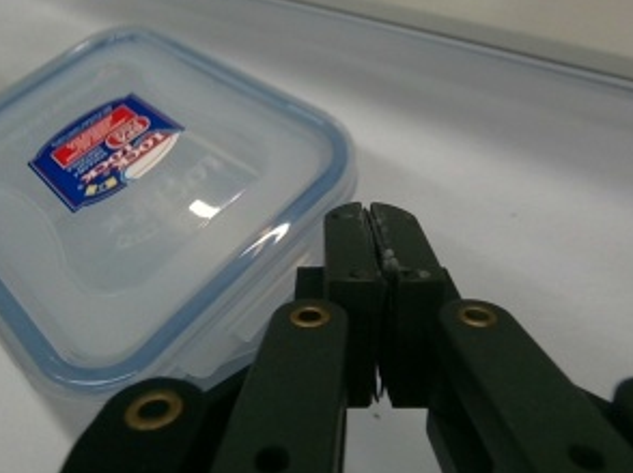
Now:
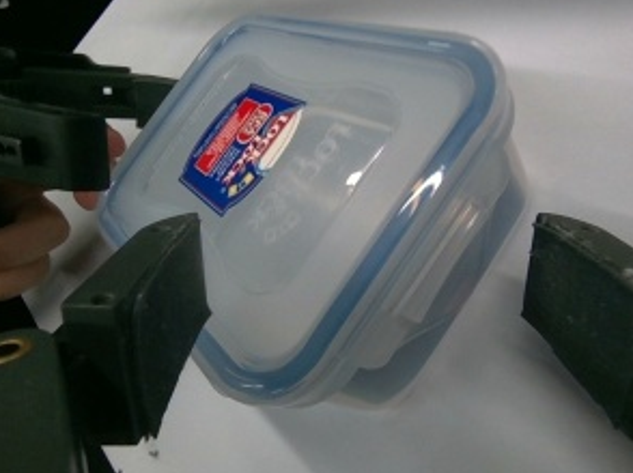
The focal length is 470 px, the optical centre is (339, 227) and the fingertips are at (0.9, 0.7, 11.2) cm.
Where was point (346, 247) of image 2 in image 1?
[196, 267]
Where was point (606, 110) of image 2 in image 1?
[421, 201]
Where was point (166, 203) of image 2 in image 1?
[7, 184]
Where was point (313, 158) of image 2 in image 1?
[182, 180]
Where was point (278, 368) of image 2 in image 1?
[107, 366]
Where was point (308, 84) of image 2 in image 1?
[190, 113]
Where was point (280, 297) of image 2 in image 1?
[122, 301]
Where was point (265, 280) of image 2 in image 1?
[110, 282]
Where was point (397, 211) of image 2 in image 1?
[244, 249]
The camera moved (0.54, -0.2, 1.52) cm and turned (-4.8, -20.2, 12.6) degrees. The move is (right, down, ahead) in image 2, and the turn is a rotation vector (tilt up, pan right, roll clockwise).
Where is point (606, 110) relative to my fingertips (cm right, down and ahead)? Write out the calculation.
In image 1: (421, 201)
Lens distortion: small
Corrected for the turn = (421, 201) rotated by (4.8, 20.2, -12.6) degrees = (598, 115)
Parallax in x = 598 − 606 = -8 px, too small to triangulate
Depth by eye ≈ 12.8 cm
Right of the camera = (x − centre x) × depth ÷ focal length = (606 − 339) × 12.8 ÷ 470 = 7.3 cm
Down from the camera = (y − centre y) × depth ÷ focal length = (110 − 227) × 12.8 ÷ 470 = -3.2 cm
From the fingertips = (right, down, depth) − fingertips = (7.3, -3.2, 12.8) − (0.9, 0.7, 11.2) = (6.4, -3.9, 1.6) cm
Between the fingers? no
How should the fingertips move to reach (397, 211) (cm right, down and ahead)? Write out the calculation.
In image 1: (244, 249)
Lens distortion: small
Corrected for the turn = (244, 249) rotated by (4.8, 20.2, -12.6) degrees = (413, 211)
Parallax in x = 413 − 397 = 16 px
Pixels from centre = 413 − 339 = 74 px
Depth = (focal length × move right − pixels from centre × move ahead) ÷ parallax = (470 × 0.54 − 74 × 1.52) ÷ 16 = (253.8 − 112.48) ÷ 16 = 141.32 ÷ 16 = 8.8 cm
Right of the camera = (x − centre x) × depth ÷ focal length = (397 − 339) × 8.8 ÷ 470 = 1.1 cm
Down from the camera = (y − centre y) × depth ÷ focal length = (211 − 227) × 8.8 ÷ 470 = -0.3 cm
From the fingertips = (right, down, depth) − fingertips = (1.1, -0.3, 8.8) − (0.9, 0.7, 11.2) = (0.2, -1.0, -2.4) cm
Between the fingers? maybe
